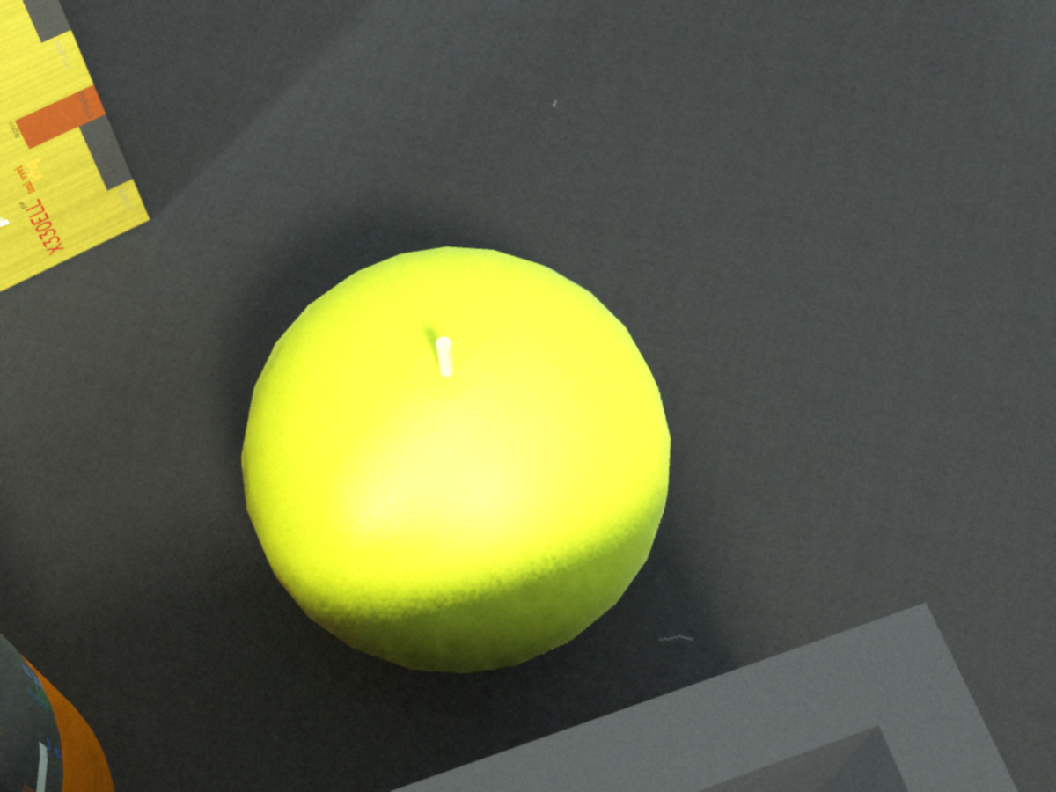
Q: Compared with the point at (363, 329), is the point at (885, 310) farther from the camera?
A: yep
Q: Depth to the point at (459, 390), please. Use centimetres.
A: 27.5 cm
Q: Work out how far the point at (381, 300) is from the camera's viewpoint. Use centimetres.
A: 28.8 cm
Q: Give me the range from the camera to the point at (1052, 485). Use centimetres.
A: 35.0 cm
